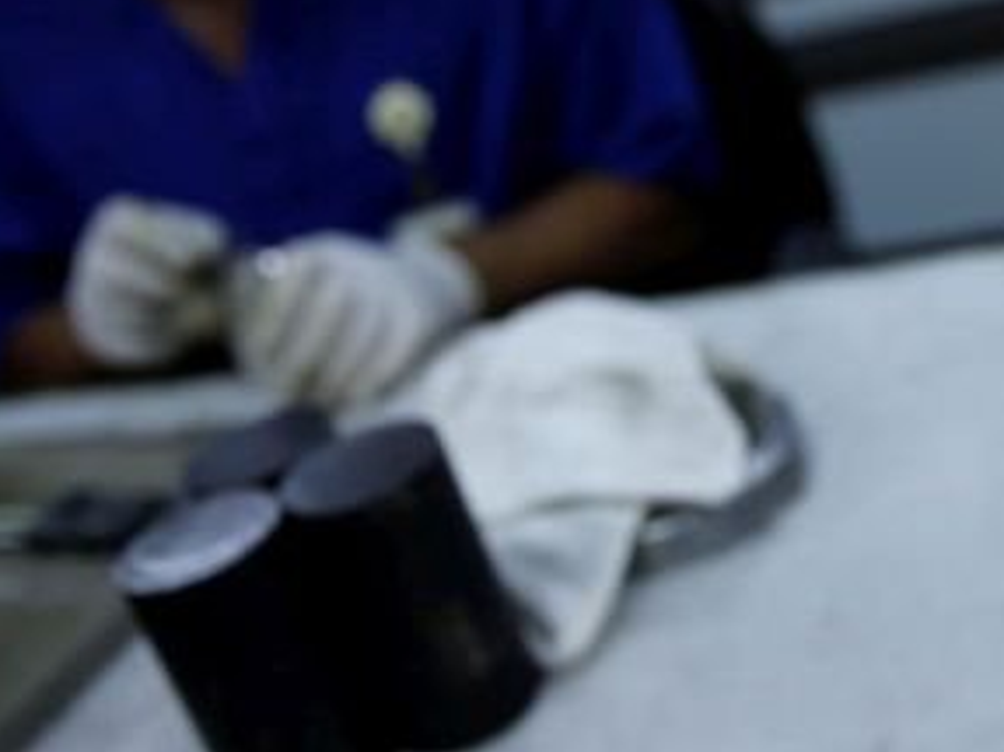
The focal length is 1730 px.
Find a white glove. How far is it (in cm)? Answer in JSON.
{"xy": [344, 313], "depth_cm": 91.9}
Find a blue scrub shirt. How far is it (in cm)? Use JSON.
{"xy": [334, 22], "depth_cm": 110.2}
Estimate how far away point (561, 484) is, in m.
0.75
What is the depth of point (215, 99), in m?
1.11
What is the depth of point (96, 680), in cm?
78.7
